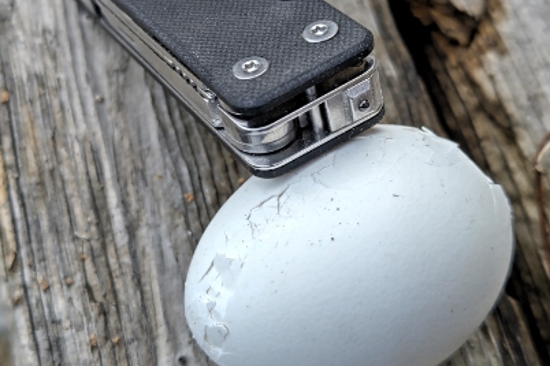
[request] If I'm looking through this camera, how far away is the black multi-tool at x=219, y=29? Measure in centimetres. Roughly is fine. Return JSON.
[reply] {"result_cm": 19}
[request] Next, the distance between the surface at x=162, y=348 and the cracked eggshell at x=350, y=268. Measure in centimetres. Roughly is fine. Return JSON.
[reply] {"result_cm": 4}
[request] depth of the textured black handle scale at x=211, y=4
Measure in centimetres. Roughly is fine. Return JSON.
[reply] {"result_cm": 20}
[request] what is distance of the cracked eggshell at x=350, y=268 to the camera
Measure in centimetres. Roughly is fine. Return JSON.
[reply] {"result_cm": 18}
